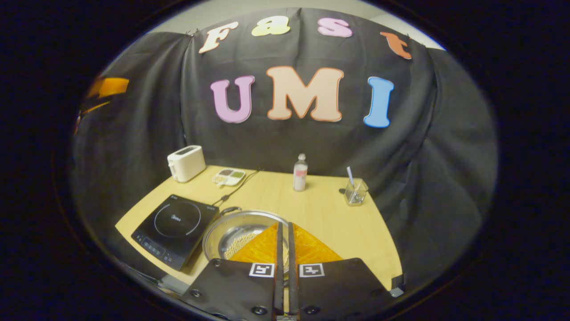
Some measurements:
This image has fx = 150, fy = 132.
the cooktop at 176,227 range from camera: 31 cm
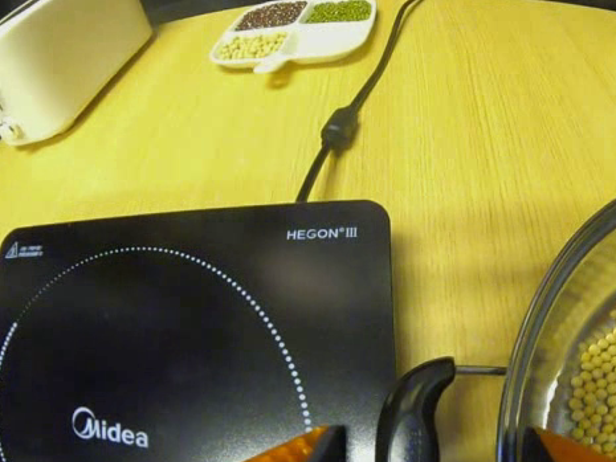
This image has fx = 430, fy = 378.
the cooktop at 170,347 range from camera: 18 cm
